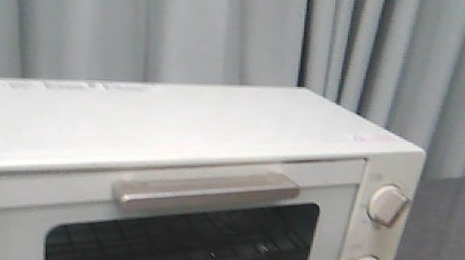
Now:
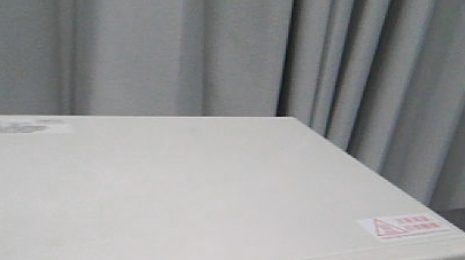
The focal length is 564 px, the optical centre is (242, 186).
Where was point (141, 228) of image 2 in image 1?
[216, 130]
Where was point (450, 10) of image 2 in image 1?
[433, 14]
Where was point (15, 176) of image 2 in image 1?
[141, 107]
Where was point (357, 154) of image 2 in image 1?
hidden
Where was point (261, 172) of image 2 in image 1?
[284, 112]
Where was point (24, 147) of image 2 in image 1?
[140, 95]
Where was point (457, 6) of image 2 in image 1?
[438, 10]
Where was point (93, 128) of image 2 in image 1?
[177, 88]
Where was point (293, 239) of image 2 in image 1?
[303, 139]
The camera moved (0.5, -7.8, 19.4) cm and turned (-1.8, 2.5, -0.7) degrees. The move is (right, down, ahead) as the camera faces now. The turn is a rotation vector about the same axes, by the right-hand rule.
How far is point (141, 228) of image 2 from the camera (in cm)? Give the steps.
In image 1: (216, 130)
Lens distortion: small
Corrected for the turn = (216, 130) rotated by (1.8, -2.5, 0.7) degrees = (192, 111)
Parallax in y = 111 - 228 = -117 px
Pixels from centre = 111 - 186 = -75 px
Depth = (focal length × move down - pixels from centre × move ahead) / parallax = (564 × (-7.8) - (-75) × 19.4) / (-117) = (-4399.2 - (-1455)) / (-117) = -2944.2 / (-117) = 25.2 cm
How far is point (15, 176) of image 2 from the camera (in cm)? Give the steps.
In image 1: (141, 107)
Lens distortion: small
Corrected for the turn = (141, 107) rotated by (1.8, -2.5, 0.7) degrees = (116, 87)
Parallax in x = 116 - 15 = 101 px
Pixels from centre = 116 - 242 = -126 px
Depth = (focal length × move right - pixels from centre × move ahead) / parallax = (564 × 0.5 - (-126) × 19.4) / 101 = (282 - (-2444.4)) / 101 = 2726.4 / 101 = 27.0 cm
